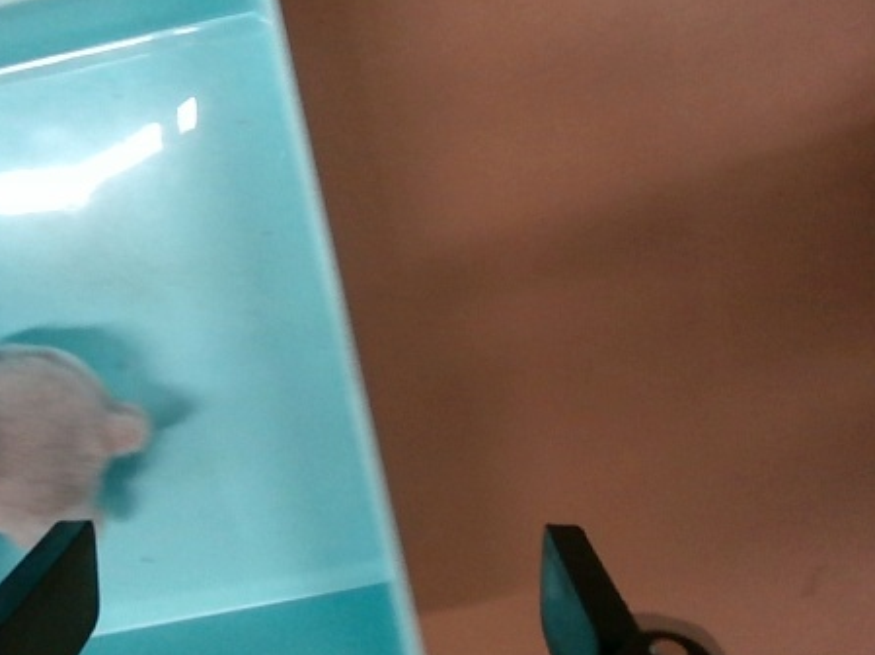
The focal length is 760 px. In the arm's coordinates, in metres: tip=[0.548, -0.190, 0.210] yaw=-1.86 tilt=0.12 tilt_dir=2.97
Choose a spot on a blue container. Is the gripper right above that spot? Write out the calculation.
Blue container: at (324, 371)
Where the gripper would land: (339, 318)
Error right in the picture ≈ -0.008 m
Error up in the picture ≈ -0.027 m
Picture right, in the arm's axes = (cos(yaw), sin(yaw)) = (cos(-1.86), sin(-1.86)) = (-0.285, -0.958)
Picture up, in the arm's axes = (-sin(yaw), cos(yaw)) = (0.958, -0.285)
Move = error right · picture right + error up · picture up = -0.008 · (-0.285, -0.958) + (-0.027) · (0.958, -0.285) = (-0.024, 0.015) m
Target = tip + move = (0.548, -0.190) + (-0.024, 0.015) = (0.524, -0.175) m
Distance to move = √((-0.024)² + 0.015²) = 0.028 m
Lined up (within 0.02 m)? 0.028 ≥ 0.02, so no
